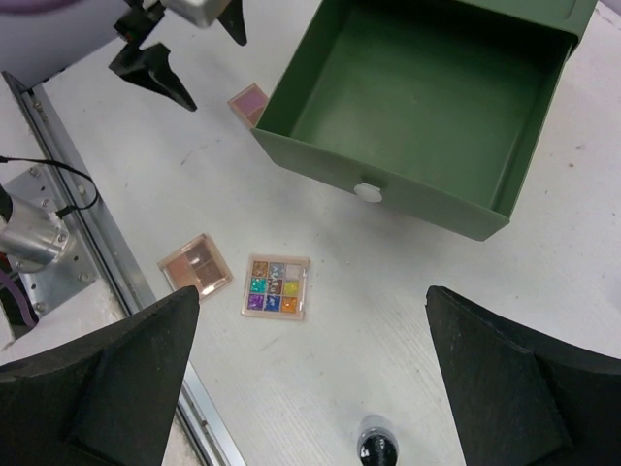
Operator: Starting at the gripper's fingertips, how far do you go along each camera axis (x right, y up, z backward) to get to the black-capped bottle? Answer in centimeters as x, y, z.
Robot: (5.0, -14.2, -14.7)
